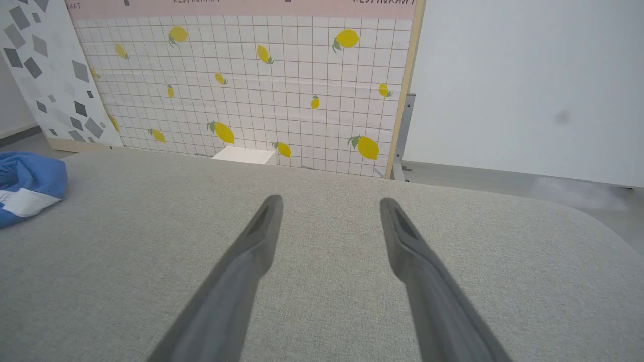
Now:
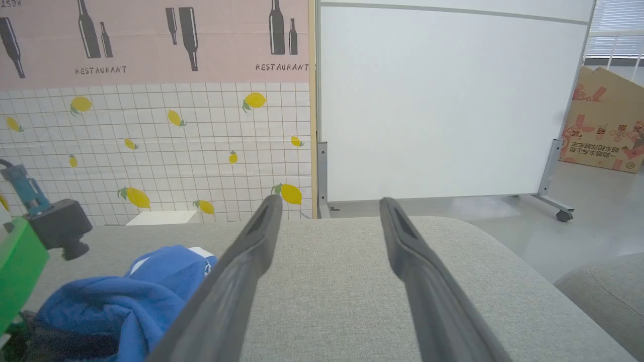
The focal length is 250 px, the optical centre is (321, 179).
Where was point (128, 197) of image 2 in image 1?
[215, 131]
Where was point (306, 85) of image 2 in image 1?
[409, 23]
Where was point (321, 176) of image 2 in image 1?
[401, 132]
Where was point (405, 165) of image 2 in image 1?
[504, 131]
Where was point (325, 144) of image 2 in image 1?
[413, 96]
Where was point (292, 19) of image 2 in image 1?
out of view
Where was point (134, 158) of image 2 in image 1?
[223, 93]
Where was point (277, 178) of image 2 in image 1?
[356, 129]
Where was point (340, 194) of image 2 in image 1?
[418, 154]
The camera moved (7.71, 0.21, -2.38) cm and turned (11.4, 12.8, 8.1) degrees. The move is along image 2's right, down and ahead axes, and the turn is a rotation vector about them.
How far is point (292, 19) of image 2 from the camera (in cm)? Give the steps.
In image 1: out of view, so can't triangulate
Depth by eye ≈ 77.4 cm
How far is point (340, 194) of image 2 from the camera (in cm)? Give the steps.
In image 1: (418, 154)
Lens distortion: small
Without the rotation = (418, 154) rotated by (-11.4, -12.8, -8.1) degrees = (357, 195)
Shift in x = 357 − 340 = 17 px
Pixels from centre = 357 − 321 = 36 px
Depth = (focal length × move right − pixels from centre × move ahead) ÷ shift = (250 × 7.71 − 36 × (-2.38)) ÷ 17 = (1927.5 − (-85.68)) ÷ 17 = 2013.18 ÷ 17 = 118.4 cm
